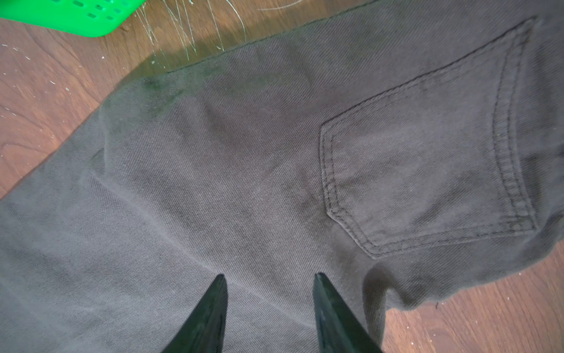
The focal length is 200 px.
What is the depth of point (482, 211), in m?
0.14
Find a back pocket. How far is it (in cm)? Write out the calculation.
Location: (424, 183)
Opposite edges: (423, 74), (450, 242)
Span in the image = sqrt((450 - 423)^2 + (242 - 74)^2) = 170 px
True span: about 11.8 cm
Distance = focal length * true span / span in the image = 200 * 11.8 / 170 = 13.9 cm
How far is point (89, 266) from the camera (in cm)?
19.0
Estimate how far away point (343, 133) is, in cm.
14.7
